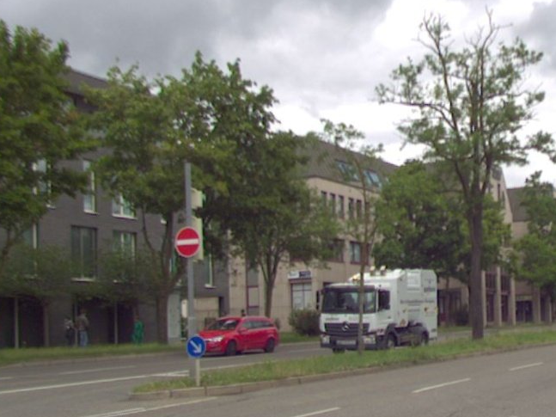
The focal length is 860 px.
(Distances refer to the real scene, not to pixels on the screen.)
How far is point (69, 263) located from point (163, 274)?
460cm

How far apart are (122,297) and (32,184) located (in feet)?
42.6

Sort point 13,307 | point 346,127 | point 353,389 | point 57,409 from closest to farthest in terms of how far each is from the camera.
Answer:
point 57,409 → point 353,389 → point 346,127 → point 13,307

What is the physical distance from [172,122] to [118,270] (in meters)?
11.8

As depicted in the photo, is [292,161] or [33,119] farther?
[292,161]

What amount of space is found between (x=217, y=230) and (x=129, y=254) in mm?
4866

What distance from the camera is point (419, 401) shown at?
1439cm

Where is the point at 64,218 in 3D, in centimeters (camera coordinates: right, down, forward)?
(-1036, 63, 4521)

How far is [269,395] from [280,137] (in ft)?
72.0

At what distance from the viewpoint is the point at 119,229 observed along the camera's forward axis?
47918 millimetres

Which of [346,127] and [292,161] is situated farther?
[292,161]

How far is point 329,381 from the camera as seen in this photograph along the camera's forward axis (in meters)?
18.9

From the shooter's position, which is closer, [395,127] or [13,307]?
[395,127]

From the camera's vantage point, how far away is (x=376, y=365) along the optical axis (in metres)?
21.4

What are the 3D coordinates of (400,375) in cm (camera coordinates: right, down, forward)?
(299, 394, 2050)

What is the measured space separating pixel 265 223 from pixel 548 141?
12.4 metres

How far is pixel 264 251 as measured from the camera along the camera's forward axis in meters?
40.9

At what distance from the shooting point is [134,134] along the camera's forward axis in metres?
35.7

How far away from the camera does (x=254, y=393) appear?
16243mm

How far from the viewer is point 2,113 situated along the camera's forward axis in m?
25.5

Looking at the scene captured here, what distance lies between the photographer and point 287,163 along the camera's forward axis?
125 feet

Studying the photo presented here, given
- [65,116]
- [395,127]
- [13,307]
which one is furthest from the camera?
[13,307]

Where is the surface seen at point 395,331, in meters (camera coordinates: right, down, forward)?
(4.26, 4.26, 30.31)
